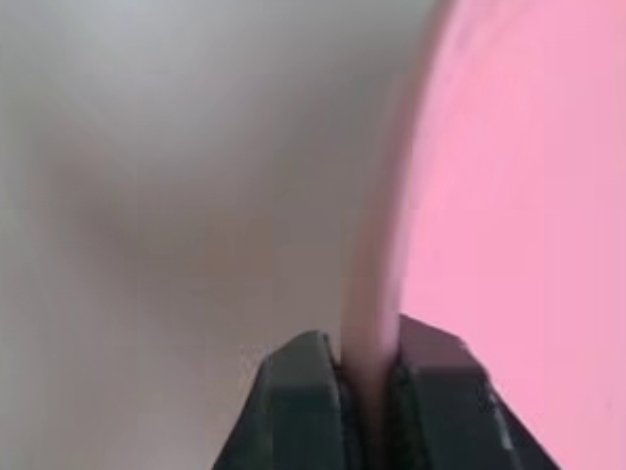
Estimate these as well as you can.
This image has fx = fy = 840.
Operator: Tell me the distance from the camera to point column 432, row 464. (Unit: millimetres) Number only.
Robot: 67
Operator: Work out how far point column 567, row 293 is from the camera's viewpoint. (Unit: millimetres) Number only.
Robot: 137
Operator: Can you see whether point column 523, row 331 or point column 443, row 430 is farther from the camera?
Robot: point column 523, row 331
